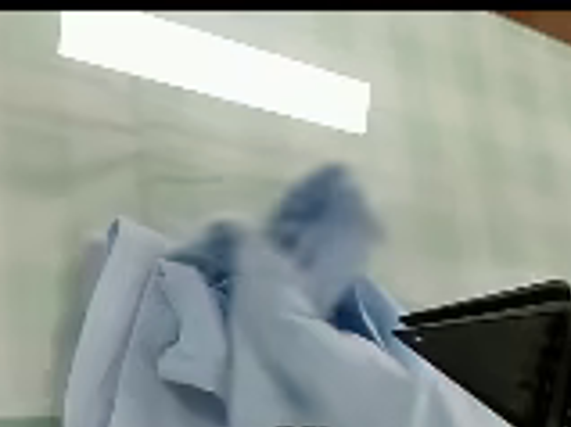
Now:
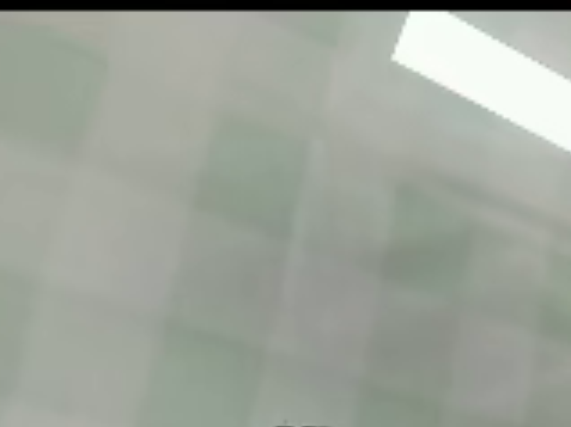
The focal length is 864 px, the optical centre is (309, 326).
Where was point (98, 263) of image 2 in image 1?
out of view
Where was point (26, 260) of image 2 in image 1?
out of view
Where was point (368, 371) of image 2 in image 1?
out of view
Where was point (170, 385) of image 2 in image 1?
out of view
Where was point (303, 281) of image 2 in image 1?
out of view
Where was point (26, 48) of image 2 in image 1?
out of view
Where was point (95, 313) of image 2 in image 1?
out of view
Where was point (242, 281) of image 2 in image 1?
out of view
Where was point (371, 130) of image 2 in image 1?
out of view
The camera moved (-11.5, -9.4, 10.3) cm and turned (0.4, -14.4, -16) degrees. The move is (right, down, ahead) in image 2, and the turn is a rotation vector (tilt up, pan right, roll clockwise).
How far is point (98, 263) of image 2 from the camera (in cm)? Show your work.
Same point in image 1: out of view, so can't triangulate
Depth ≈ 27.6 cm
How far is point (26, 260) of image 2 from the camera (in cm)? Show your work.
Same point in image 1: out of view, so can't triangulate
Depth ≈ 26.6 cm
